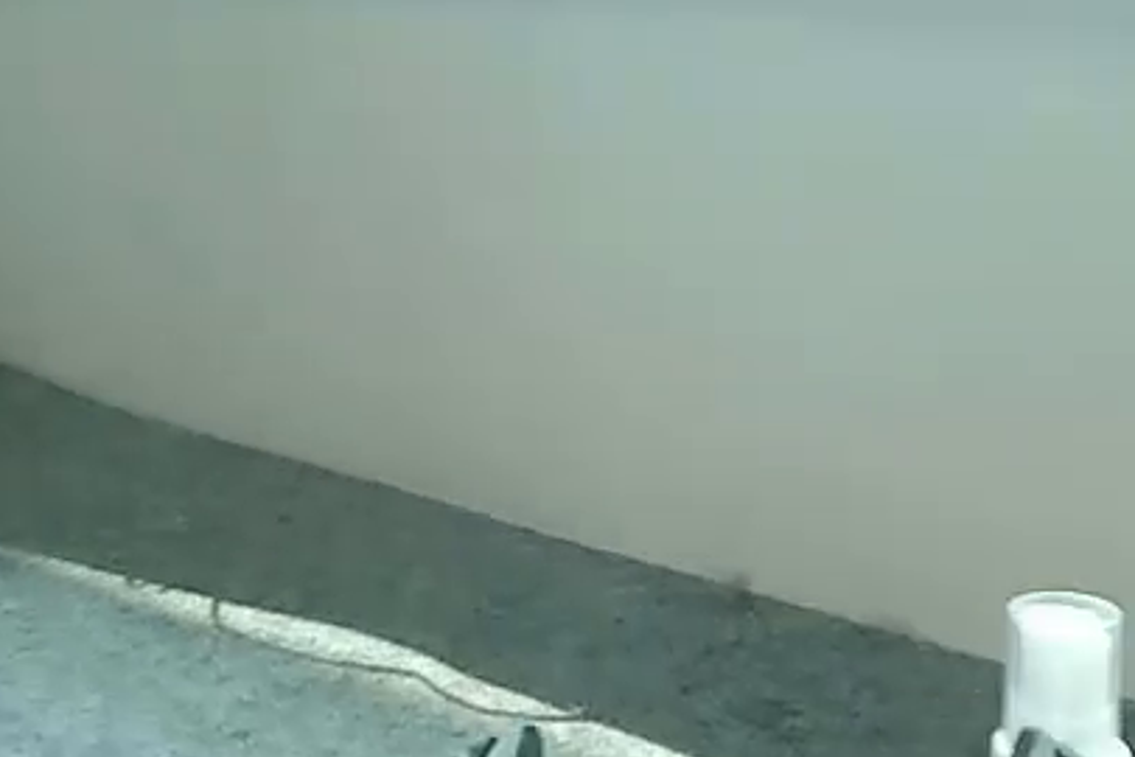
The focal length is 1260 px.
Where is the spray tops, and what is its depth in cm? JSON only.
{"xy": [1063, 663], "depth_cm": 20.6}
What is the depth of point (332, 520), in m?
0.523
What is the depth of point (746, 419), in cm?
44.3
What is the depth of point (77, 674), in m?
0.437
